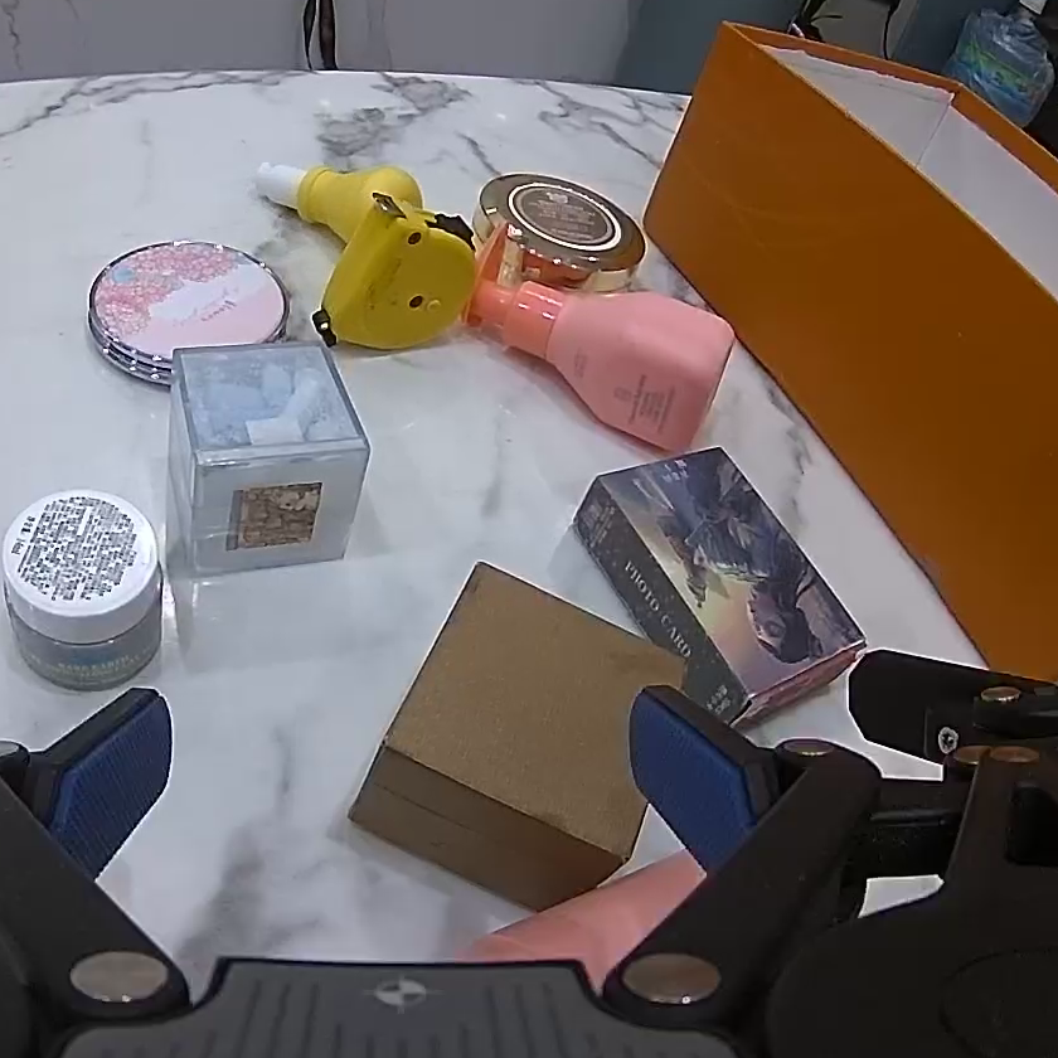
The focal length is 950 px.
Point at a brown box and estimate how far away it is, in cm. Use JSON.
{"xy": [503, 767], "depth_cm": 18.1}
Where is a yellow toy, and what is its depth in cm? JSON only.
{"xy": [404, 277], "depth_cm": 30.6}
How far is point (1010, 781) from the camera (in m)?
0.077
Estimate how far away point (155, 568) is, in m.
0.211
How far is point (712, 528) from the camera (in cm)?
27.1
